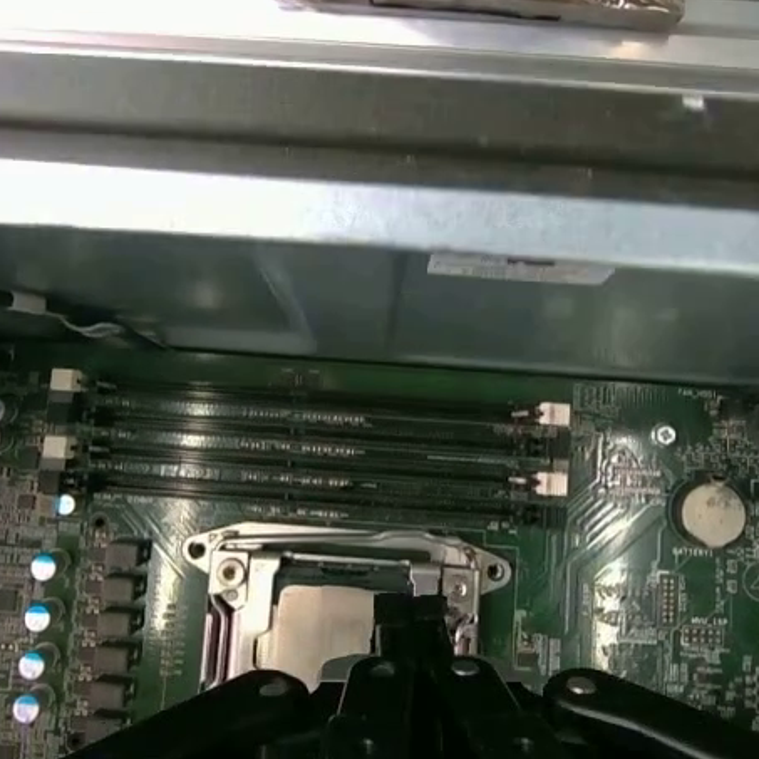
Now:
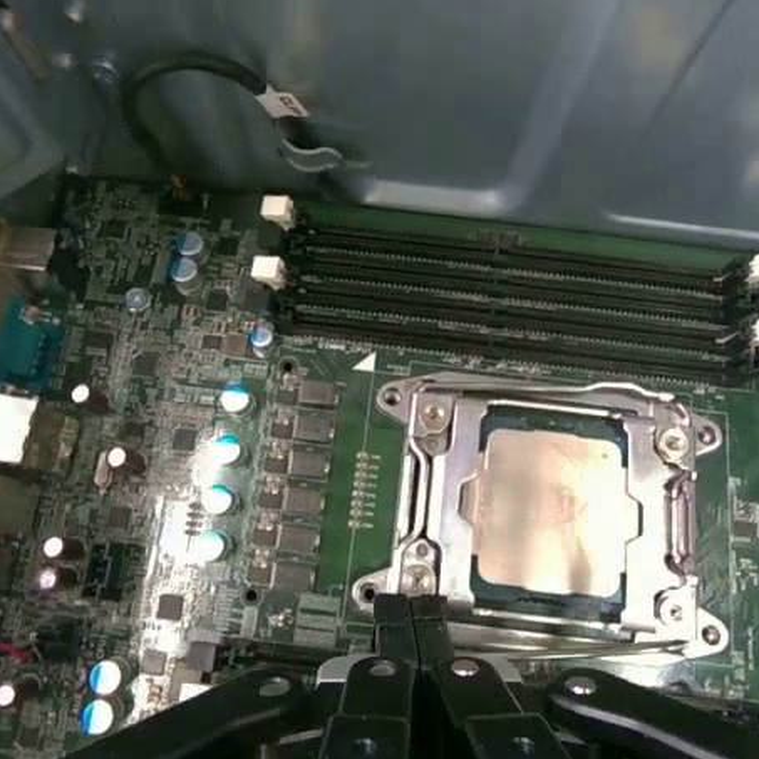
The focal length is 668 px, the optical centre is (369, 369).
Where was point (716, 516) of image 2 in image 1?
[502, 648]
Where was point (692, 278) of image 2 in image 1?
[489, 417]
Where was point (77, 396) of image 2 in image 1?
out of view
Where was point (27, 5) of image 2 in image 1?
out of view
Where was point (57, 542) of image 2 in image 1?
out of view
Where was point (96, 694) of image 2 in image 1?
out of view
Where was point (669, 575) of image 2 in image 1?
hidden
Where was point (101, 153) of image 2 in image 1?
out of view
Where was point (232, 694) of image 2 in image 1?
on the gripper
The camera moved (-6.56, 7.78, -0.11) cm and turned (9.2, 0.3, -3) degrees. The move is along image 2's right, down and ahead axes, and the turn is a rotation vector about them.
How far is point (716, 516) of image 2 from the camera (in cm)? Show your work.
Match in image 1: (502, 648)
Lens distortion: small
Without the rotation = (502, 648) rotated by (-9.2, -0.3, 3) degrees = (491, 791)
Shift in y = 791 − 516 = 275 px
Pixels from centre = 791 − 369 = 422 px
Depth = (focal length × move down − pixels from centre × move ahead) ÷ shift = (668 × 7.78 − 422 × (-0.11)) ÷ 275 = (5197.04 − (-46.42)) ÷ 275 = 5243.46 ÷ 275 = 19.1 cm
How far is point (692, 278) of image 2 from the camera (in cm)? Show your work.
Match in image 1: (489, 417)
Lens distortion: small
Without the rotation = (489, 417) rotated by (-9.2, -0.3, 3) degrees = (483, 533)
Shift in y = 533 − 278 = 255 px
Pixels from centre = 533 − 369 = 164 px
Depth = (focal length × move down − pixels from centre × move ahead) ÷ shift = (668 × 7.78 − 164 × (-0.11)) ÷ 255 = (5197.04 − (-18.04)) ÷ 255 = 5215.08 ÷ 255 = 20.5 cm
